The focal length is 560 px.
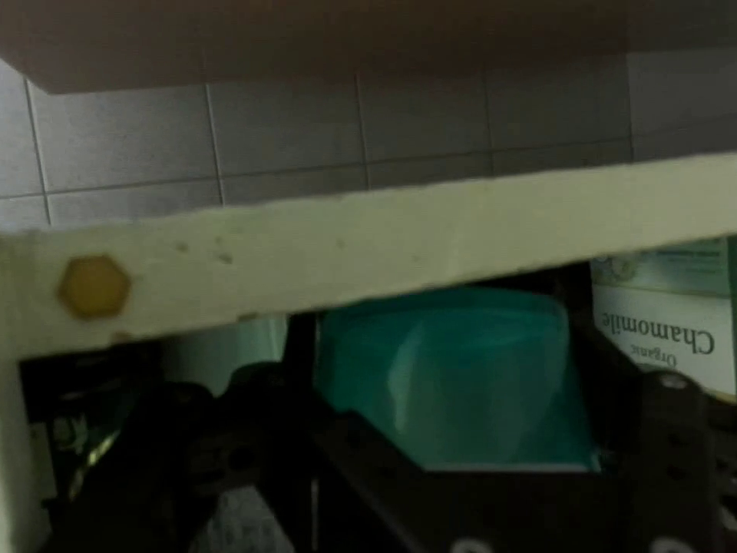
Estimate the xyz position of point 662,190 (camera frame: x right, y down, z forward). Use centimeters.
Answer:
(7.1, -2.1, 14.3)

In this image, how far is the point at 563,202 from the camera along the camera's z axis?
131mm

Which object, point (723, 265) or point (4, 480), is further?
point (723, 265)

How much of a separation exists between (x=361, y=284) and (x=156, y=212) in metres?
0.282

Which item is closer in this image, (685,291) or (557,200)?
(557,200)

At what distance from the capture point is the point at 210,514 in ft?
0.372

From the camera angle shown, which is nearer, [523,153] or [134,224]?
[134,224]

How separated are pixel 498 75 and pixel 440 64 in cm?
9.8

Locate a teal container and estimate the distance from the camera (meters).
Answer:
[446,369], 0.140 meters

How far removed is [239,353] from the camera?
19.6 centimetres

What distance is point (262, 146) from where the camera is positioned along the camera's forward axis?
37.8 cm

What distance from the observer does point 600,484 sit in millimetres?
96

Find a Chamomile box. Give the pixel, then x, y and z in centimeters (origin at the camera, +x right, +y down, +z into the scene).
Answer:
[665, 307], at (12.1, 1.3, 24.2)

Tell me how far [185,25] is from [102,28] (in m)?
0.030

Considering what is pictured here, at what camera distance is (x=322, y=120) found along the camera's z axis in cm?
39.2

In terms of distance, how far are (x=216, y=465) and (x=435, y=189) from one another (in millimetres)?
72

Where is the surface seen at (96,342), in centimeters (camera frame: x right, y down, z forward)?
(-4.7, 1.2, 9.5)

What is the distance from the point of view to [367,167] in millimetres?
408

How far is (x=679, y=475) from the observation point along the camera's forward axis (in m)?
0.089
